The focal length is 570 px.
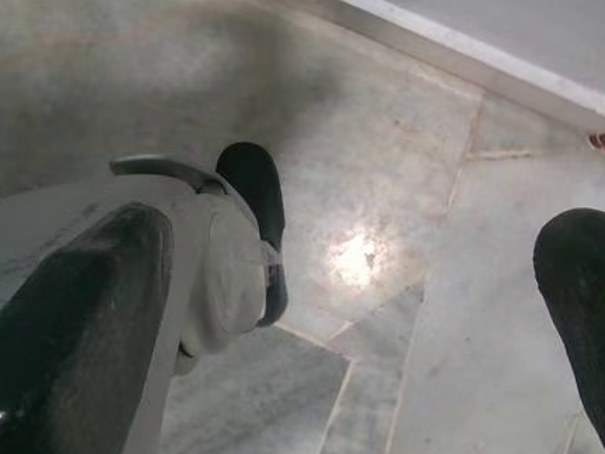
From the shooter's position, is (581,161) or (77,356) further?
(581,161)

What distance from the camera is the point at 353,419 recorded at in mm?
647

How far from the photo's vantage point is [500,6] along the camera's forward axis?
0.41m

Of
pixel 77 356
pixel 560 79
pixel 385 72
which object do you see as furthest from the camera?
pixel 385 72

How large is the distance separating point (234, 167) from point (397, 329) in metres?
0.25

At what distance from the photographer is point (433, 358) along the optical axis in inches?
25.16

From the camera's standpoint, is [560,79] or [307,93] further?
[307,93]

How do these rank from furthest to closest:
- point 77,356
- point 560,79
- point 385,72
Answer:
point 385,72 > point 560,79 > point 77,356

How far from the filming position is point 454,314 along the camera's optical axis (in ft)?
2.08

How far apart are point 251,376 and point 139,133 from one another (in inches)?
11.72

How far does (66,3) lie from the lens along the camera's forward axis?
61.0cm

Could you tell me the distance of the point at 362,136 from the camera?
615mm

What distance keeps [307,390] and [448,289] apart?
0.19m

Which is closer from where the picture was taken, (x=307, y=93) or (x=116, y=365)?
(x=116, y=365)

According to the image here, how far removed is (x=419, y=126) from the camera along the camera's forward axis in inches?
24.10

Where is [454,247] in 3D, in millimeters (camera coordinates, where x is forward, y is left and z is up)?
(626, -167, -22)

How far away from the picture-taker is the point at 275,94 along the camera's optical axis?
612 millimetres

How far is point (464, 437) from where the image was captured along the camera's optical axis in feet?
2.13

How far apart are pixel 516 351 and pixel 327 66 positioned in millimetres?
379

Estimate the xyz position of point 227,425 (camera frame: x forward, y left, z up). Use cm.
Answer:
(65.0, 8.5, -22.4)

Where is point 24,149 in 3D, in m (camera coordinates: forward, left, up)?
(0.629, 0.312, 0.087)

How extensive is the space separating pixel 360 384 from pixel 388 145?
269mm

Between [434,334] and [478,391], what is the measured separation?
8.3cm
